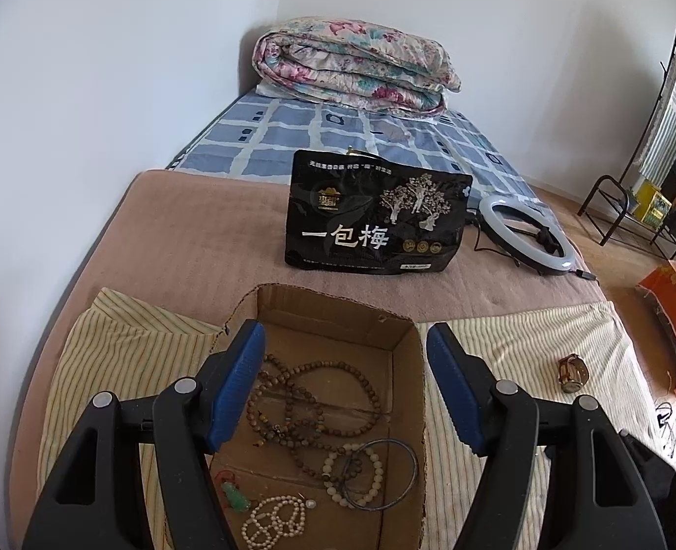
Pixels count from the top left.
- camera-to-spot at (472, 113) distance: 138.7 centimeters
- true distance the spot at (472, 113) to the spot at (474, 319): 148.9 centimeters
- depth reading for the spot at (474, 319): 37.9 centimeters
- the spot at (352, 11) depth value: 101.0 centimeters
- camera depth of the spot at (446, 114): 123.4 centimeters
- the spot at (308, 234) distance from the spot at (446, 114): 125.4 centimeters
